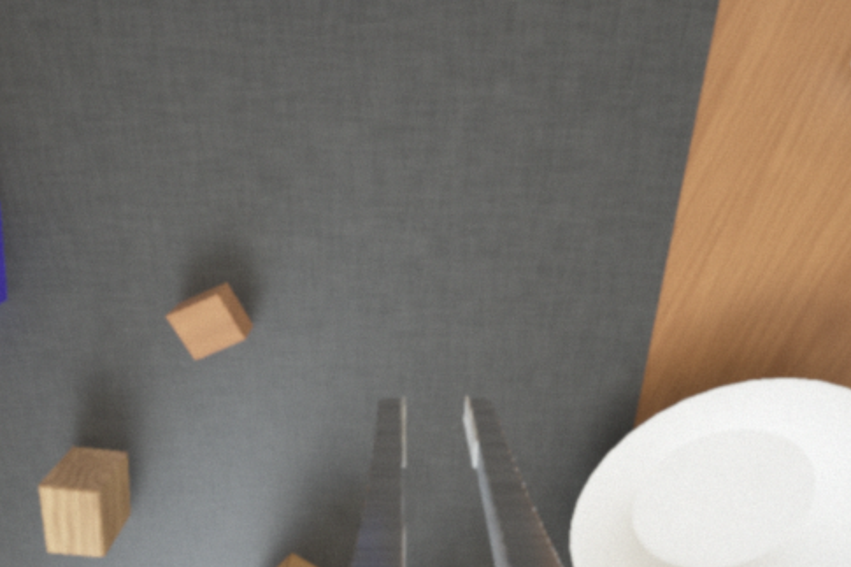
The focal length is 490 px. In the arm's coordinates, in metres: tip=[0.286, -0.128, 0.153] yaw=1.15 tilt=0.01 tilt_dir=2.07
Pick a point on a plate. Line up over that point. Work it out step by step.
Plate: pixel (737, 511)
Going straight down, the gripper lands at: (419, 289)
Error right in the picture ≈ 0.150 m
Error up in the picture ≈ -0.109 m
Picture right, in the arm's axes = (cos(yaw), sin(yaw)) = (cos(1.15), sin(1.15)) = (0.408, 0.913)
Picture up, in the arm's axes = (-sin(yaw), cos(yaw)) = (-0.913, 0.408)
Move = error right * picture right + error up * picture up = 0.150 * (0.408, 0.913) + (-0.109) * (-0.913, 0.408) = (0.161, 0.092) m
Target = tip + move = (0.286, -0.128) + (0.161, 0.092) = (0.447, -0.036) m
Length of the move = sqrt(0.161^2 + 0.092^2) = 0.185 m
Lined up before the move (within 0.02 m)? 0.185 >= 0.02, so no
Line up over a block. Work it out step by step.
Block: pixel (211, 322)
Going straight down, the gripper lands at: (419, 289)
Error right in the picture ≈ -0.080 m
Error up in the picture ≈ -0.008 m
Picture right, in the arm's axes = (cos(yaw), sin(yaw)) = (cos(1.15), sin(1.15)) = (0.408, 0.913)
Picture up, in the arm's axes = (-sin(yaw), cos(yaw)) = (-0.913, 0.408)
Move = error right * picture right + error up * picture up = -0.080 * (0.408, 0.913) + (-0.008) * (-0.913, 0.408) = (-0.025, -0.076) m
Target = tip + move = (0.286, -0.128) + (-0.025, -0.076) = (0.261, -0.204) m
Length of the move = sqrt((-0.025)^2 + (-0.076)^2) = 0.080 m
Lined up before the move (within 0.02 m)? 0.080 >= 0.02, so no
